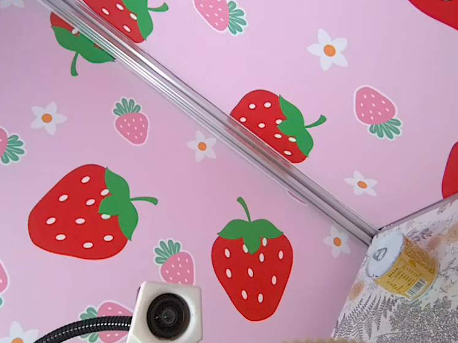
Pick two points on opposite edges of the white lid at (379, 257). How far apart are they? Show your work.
Actual span ~ 7.1 cm
Edge pixels: (368, 275), (397, 231)
Apparent span = sqrt((397 - 368)**2 + (275 - 231)**2) = 53 px
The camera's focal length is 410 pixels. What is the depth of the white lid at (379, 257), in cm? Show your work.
Distance = focal length * actual span / apparent span = 410 * 7.1 / 53 = 54.9 cm
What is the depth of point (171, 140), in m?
0.824
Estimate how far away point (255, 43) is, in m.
0.664
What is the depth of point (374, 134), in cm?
66.7
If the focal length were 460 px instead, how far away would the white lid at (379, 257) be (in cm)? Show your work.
Distance = focal length * actual span / apparent span = 460 * 7.1 / 53 = 61.6 cm
